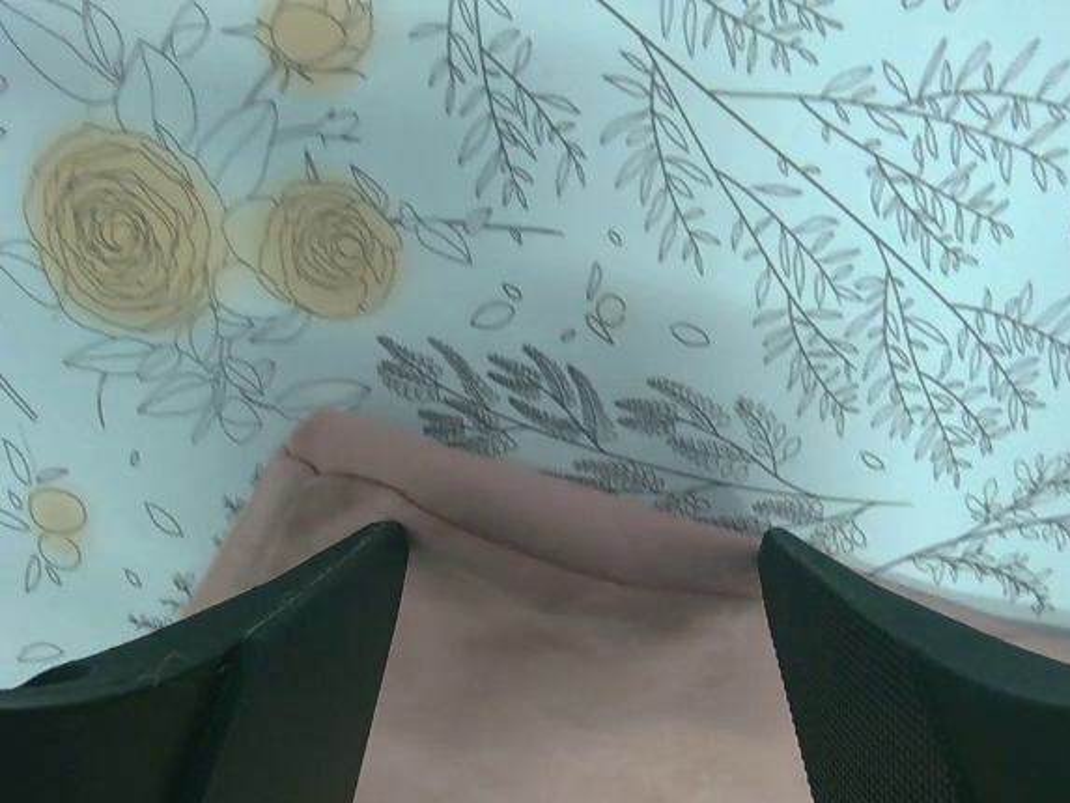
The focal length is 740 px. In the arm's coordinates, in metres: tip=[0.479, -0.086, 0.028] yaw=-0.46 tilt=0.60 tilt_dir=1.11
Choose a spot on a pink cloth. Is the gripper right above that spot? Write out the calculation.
Pink cloth: pixel (583, 738)
Going straight down, the gripper lands at: (576, 533)
Offset right in the image ≈ 0.002 m
Offset up in the image ≈ -0.054 m
Image right, in the arm's axes = (cos(yaw), sin(yaw)) = (cos(-0.46), sin(-0.46)) = (0.896, -0.444)
Image up, in the arm's axes = (-sin(yaw), cos(yaw)) = (0.444, 0.896)
Move = offset right * image right + offset up * image up = 0.002 * (0.896, -0.444) + (-0.054) * (0.444, 0.896) = (-0.022, -0.049) m
Target = tip + move = (0.479, -0.086) + (-0.022, -0.049) = (0.457, -0.135) m
Length of the move = sqrt((-0.022)^2 + (-0.049)^2) = 0.054 m
Lined up (within 0.02 m)? 0.054 >= 0.02, so no
